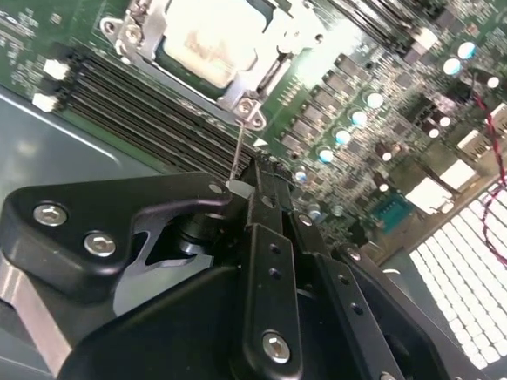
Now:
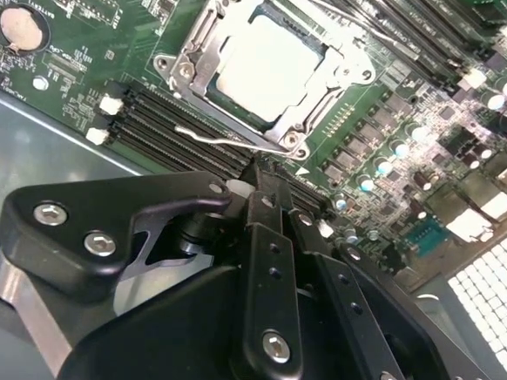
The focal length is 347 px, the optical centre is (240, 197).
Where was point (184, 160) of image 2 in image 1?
[138, 130]
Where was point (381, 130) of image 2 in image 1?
[338, 97]
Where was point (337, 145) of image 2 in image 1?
[294, 114]
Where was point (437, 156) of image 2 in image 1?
[398, 126]
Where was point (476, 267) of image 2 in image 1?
[436, 238]
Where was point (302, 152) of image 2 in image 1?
[259, 122]
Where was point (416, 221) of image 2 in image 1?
[381, 196]
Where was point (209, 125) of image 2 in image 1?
[161, 94]
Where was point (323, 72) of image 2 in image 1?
[273, 35]
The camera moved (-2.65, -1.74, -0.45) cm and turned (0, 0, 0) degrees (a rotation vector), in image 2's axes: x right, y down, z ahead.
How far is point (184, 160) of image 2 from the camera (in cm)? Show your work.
Same point in image 1: (138, 130)
Lens distortion: small
With the camera's turn undone = (138, 130) rotated by (0, 0, 0) degrees = (138, 130)
Disparity in x = 138 − 184 = -46 px
Pixels from centre = 138 − 240 = -102 px
Depth = (focal length × move right − pixels from centre × move ahead) / disparity = (347 × (-2.65) − (-102) × (-0.45)) / (-46) = (-919.55 − 45.9) / (-46) = -965.45 / (-46) = 21.0 cm
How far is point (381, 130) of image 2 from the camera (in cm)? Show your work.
Same point in image 1: (338, 97)
Lens distortion: small
With the camera's turn undone = (338, 97) rotated by (0, 0, 0) degrees = (338, 97)
Disparity in x = 338 − 381 = -43 px
Pixels from centre = 338 − 240 = 98 px
Depth = (focal length × move right − pixels from centre × move ahead) / disparity = (347 × (-2.65) − 98 × (-0.45)) / (-43) = (-919.55 − (-44.1)) / (-43) = -875.45 / (-43) = 20.4 cm
